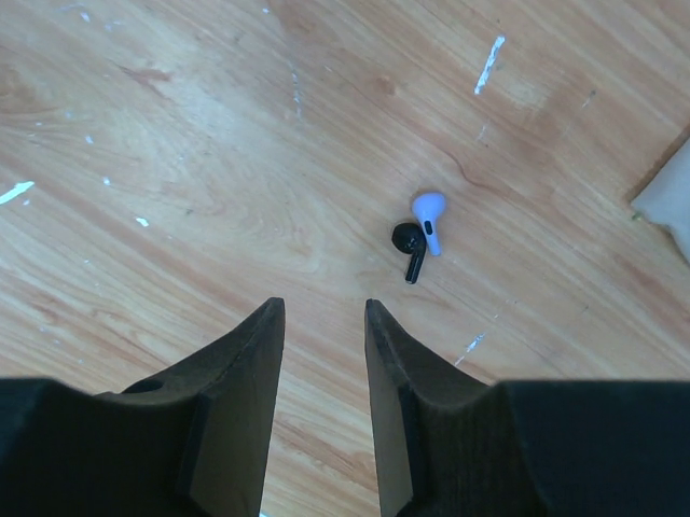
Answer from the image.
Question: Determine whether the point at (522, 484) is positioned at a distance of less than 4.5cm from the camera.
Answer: Yes.

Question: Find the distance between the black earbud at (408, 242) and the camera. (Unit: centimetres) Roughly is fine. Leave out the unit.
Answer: 21

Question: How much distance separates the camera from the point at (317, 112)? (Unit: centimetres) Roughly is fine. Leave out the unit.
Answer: 20

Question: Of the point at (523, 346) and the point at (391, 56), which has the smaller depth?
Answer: point at (391, 56)

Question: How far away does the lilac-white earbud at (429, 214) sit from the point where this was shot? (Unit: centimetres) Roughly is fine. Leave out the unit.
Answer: 20

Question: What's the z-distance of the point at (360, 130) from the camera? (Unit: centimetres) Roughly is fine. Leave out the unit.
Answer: 20

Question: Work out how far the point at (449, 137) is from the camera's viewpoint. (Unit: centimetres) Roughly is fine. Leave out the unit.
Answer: 20

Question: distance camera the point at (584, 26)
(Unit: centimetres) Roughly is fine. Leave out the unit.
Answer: 19

